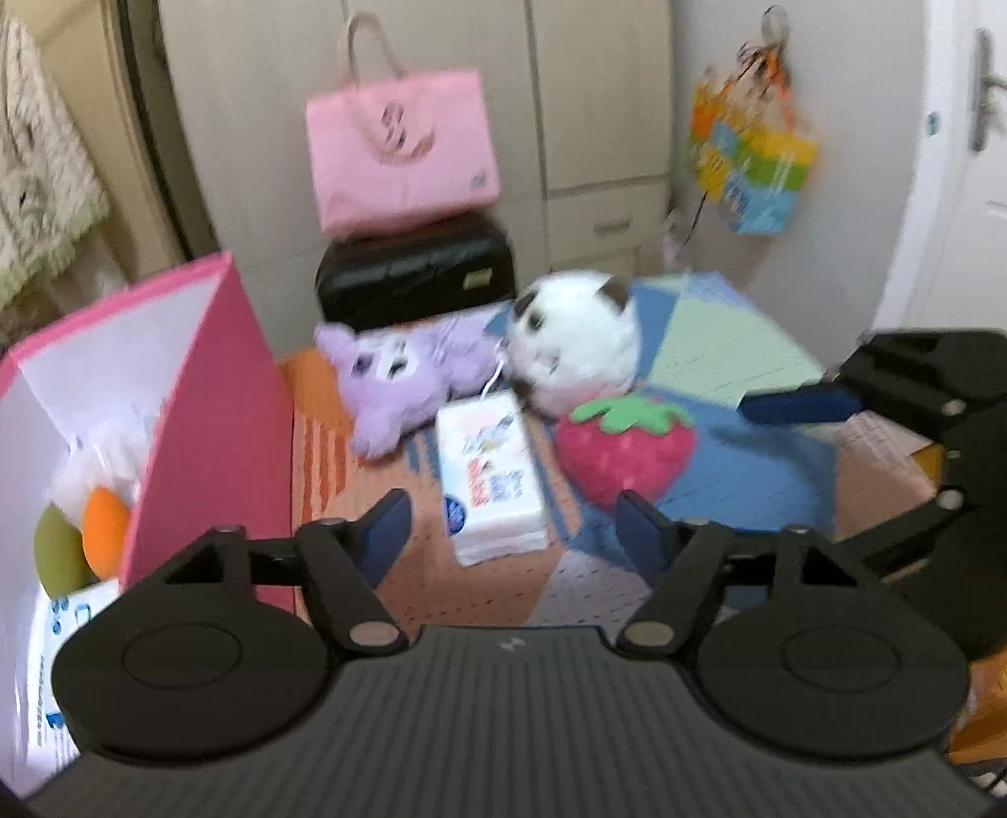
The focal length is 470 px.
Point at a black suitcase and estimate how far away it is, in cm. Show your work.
Location: (449, 265)
Opposite edges: (316, 294), (511, 252)
Span in pixels = √((511 - 316)² + (294 - 252)²) = 199 px
Physical span ≈ 33.4 cm
Depth = focal length × physical span / span in pixels = 470 × 33.4 / 199 = 78.9 cm
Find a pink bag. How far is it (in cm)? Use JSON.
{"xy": [403, 148], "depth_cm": 69.8}
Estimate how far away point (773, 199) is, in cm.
64.0
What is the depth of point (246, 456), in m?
0.18
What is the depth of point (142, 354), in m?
0.22
